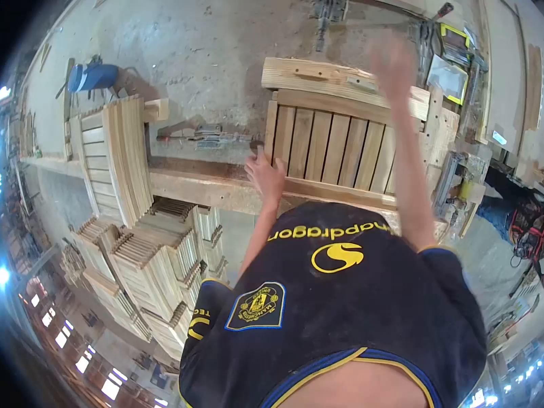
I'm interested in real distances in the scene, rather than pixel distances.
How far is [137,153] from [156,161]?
122 millimetres

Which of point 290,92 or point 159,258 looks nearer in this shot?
point 290,92

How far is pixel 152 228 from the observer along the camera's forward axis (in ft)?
3.404

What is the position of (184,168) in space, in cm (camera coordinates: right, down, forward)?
(-32.7, -13.1, 71.8)

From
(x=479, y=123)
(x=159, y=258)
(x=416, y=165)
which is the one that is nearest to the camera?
(x=416, y=165)

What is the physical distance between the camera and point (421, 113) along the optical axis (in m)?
0.438

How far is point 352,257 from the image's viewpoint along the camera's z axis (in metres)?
0.261

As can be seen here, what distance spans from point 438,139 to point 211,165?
0.749 m

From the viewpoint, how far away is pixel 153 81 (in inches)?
23.28

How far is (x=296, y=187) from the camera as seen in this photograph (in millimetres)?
624

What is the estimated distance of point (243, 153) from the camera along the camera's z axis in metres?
0.659

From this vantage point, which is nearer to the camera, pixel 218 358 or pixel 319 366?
pixel 319 366

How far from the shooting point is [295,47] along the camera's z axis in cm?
48.2

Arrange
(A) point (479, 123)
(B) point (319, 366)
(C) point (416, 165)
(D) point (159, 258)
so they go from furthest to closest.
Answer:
(D) point (159, 258)
(A) point (479, 123)
(C) point (416, 165)
(B) point (319, 366)

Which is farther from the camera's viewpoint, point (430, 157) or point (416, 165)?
point (430, 157)

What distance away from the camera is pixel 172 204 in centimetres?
124.5

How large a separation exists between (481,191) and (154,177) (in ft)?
3.918

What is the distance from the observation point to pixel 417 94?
0.418 metres

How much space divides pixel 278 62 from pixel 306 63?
0.255 feet

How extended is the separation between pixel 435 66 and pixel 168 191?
3.351 ft

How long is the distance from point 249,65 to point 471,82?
0.716 meters

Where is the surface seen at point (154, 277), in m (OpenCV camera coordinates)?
(-0.577, 0.347, 0.851)

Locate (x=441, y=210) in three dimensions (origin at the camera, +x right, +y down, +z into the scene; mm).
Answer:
(537, 19, 506)
